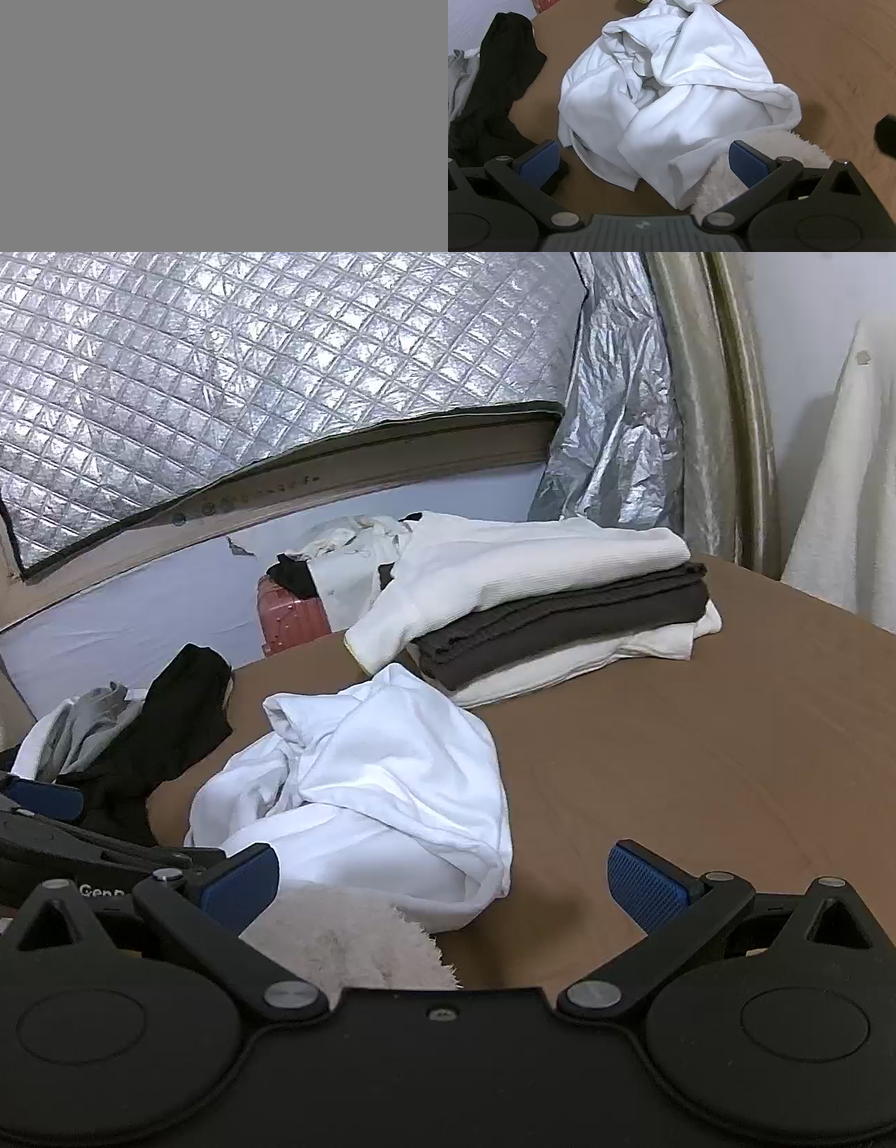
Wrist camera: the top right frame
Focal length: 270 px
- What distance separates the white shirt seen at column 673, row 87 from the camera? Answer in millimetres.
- 284 mm.
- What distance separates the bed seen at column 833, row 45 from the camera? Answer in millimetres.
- 330 mm.
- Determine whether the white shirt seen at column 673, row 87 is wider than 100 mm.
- Yep.
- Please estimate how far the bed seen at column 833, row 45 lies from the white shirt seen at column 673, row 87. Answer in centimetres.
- 27.6 cm.
